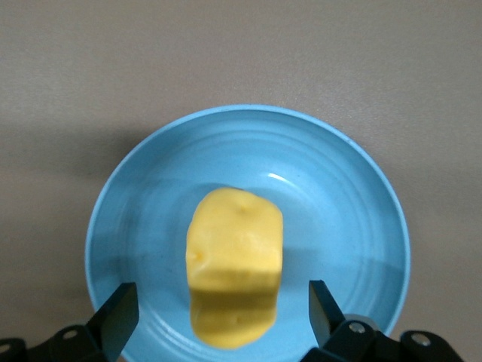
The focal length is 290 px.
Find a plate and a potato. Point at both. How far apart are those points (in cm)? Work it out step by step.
Plate: at (339, 196), depth: about 18.1 cm
Potato: at (235, 257), depth: about 14.4 cm
Difference across the image: about 7.0 cm
Depth difference = 18.1 - 14.4 = 3.7 cm
Total distance = sqrt(difference across the image^2 + depth difference^2) = sqrt(7.0^2 + 3.7^2) = 7.9 cm
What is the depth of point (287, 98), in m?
0.182
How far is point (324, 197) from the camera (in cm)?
18.4
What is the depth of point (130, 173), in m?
0.173
